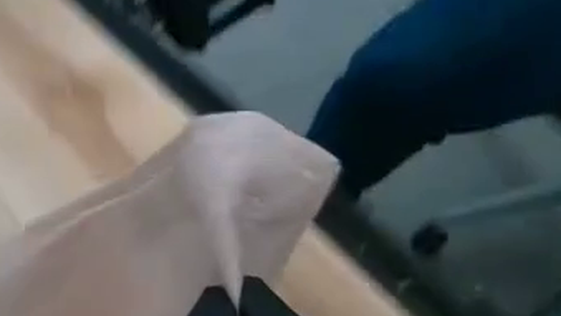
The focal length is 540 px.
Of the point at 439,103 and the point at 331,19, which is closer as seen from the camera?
the point at 439,103

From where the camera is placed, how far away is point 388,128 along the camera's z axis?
0.749m

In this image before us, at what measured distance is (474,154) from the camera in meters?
1.288

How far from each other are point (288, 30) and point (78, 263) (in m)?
1.477

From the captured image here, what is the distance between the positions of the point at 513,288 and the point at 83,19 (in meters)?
1.018

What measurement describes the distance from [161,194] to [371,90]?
2.009 ft

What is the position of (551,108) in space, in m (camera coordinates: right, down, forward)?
(0.316, -0.055, 0.708)

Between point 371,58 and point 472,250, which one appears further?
point 472,250

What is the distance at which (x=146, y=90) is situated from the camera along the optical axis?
0.916ft

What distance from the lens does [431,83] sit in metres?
0.688

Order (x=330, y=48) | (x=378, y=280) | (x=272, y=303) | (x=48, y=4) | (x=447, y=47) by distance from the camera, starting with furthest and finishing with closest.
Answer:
1. (x=330, y=48)
2. (x=447, y=47)
3. (x=48, y=4)
4. (x=378, y=280)
5. (x=272, y=303)

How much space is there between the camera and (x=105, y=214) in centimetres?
14.7

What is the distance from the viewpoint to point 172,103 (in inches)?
10.71

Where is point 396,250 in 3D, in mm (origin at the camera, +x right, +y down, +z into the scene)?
(44, 37, 218)

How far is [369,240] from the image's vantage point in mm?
221

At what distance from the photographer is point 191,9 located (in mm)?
522

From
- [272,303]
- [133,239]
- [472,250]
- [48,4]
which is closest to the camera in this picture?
[272,303]

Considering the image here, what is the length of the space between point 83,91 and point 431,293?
199 mm

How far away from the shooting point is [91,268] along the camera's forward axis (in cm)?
14.7

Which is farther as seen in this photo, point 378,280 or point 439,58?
point 439,58

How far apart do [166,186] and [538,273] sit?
112.4 cm

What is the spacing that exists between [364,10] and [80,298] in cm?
154.3

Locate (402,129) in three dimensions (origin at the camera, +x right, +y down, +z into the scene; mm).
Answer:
(155, -34, 745)
